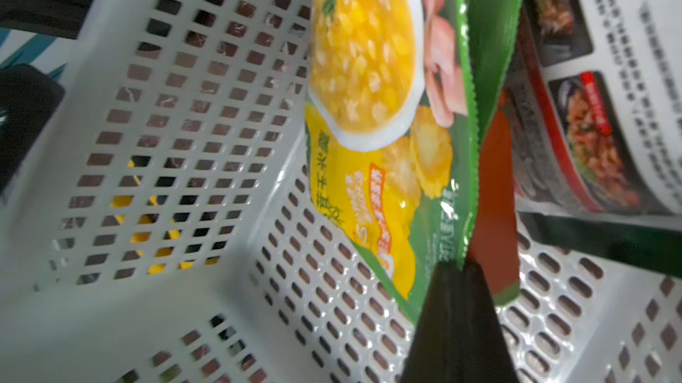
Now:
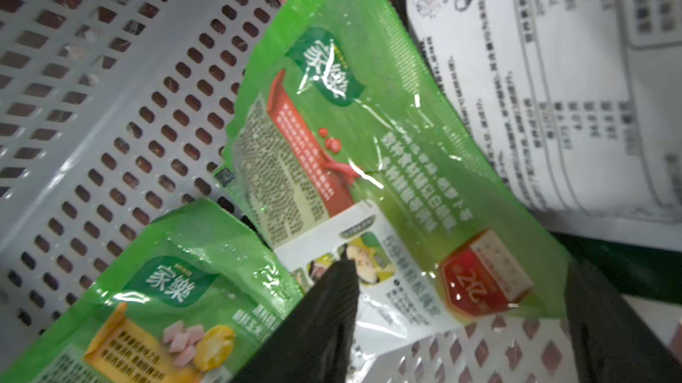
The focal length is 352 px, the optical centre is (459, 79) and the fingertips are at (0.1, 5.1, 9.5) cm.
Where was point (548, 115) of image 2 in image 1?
out of view
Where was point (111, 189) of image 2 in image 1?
[310, 196]
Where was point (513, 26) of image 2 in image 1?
out of view
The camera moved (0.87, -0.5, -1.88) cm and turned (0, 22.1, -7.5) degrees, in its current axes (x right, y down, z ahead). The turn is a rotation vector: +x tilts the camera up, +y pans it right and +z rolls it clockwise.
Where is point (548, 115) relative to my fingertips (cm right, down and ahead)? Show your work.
Same point in image 1: out of view, so can't triangulate
Estimated depth ≈ 7.9 cm
Right of the camera = (x − centre x) × depth / focal length = (548 − 459) × 7.9 / 352 = 2.0 cm
Down from the camera = (y − centre y) × depth / focal length = (115 − 79) × 7.9 / 352 = 0.8 cm
Offset = (right, down, depth) − fingertips = (2.0, 0.8, 7.9) − (0.1, 5.1, 9.5) = (1.9, -4.3, -1.6) cm
Between the fingers? no
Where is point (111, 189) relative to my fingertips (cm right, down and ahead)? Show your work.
Same point in image 1: (310, 196)
Lens distortion: small, but non-square pixels can throw off triangulation
Estimated depth ≈ 18.5 cm
Right of the camera ≈ -18.4 cm
Down from the camera ≈ 5.5 cm
Offset = (right, down, depth) − fingertips = (-18.4, 5.5, 18.5) − (0.1, 5.1, 9.5) = (-18.5, 0.4, 9.0) cm
Between the fingers? no
